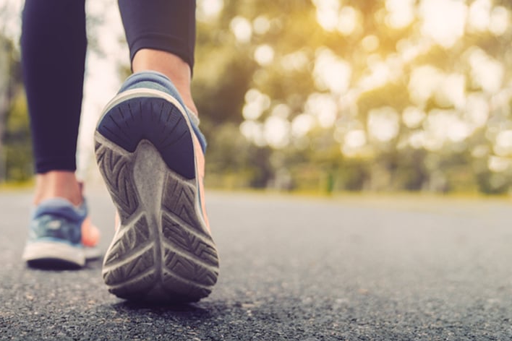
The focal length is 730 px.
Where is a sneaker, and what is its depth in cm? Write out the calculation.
Location: (155, 193)
Edges: (140, 72), (166, 300)
Apparent size = √((166 − 140)² + (300 − 72)²) = 229 px
Actual size ≈ 20.0 cm
Distance from the camera = focal length × actual size ÷ apparent size = 730 × 20.0 ÷ 229 = 63.8 cm
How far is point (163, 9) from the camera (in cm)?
70.4
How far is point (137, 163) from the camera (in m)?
0.63
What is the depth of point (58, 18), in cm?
82.6
